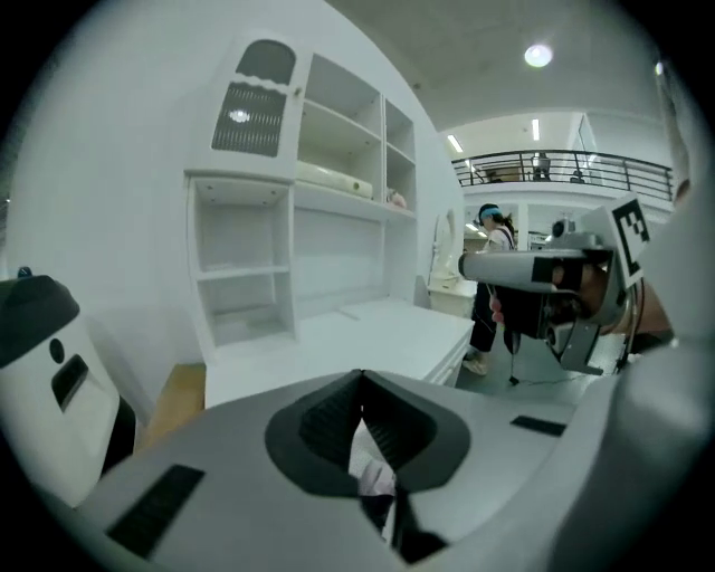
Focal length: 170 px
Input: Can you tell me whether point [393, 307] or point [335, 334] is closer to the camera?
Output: Point [335, 334].
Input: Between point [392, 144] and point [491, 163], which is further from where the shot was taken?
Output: Point [491, 163], it's more distant.
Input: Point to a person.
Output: [484, 324]
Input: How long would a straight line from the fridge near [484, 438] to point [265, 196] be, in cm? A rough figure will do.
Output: I don't see the fridge anywhere in the frame.
